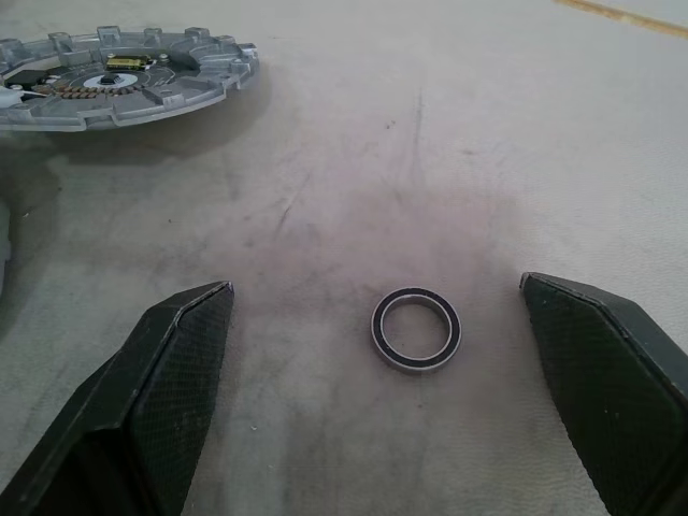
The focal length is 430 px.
[INFO] nearest to cam (the point at (x=68, y=38)|the point at (x=270, y=399)): The point at (x=270, y=399)
[INFO] the point at (x=358, y=112) depth from viewpoint: 5.8 inches
[INFO] range to the point at (x=85, y=318): 3.9 inches
[INFO] camera-to-point at (x=323, y=337) distance: 3.9 inches
[INFO] Euclidean the point at (x=358, y=112)–the point at (x=85, y=318): 4.1 inches
[INFO] farther from lens, the point at (x=175, y=295) or the point at (x=28, y=106): The point at (x=28, y=106)
[INFO] point-to-point distance the point at (x=68, y=38)–the point at (x=323, y=337): 5.5 inches
